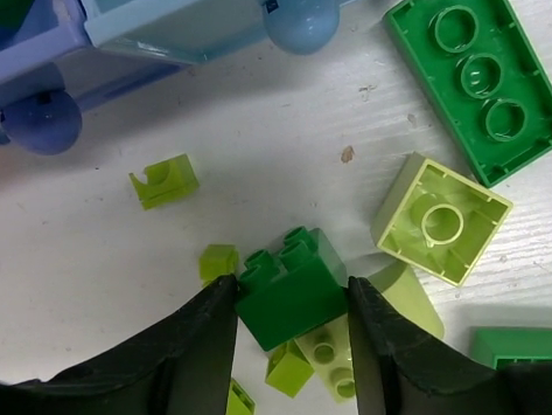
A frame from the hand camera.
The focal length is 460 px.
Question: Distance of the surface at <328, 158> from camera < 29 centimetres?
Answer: yes

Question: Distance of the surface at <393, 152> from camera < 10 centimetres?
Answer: no

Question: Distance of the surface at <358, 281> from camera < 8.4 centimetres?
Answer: no

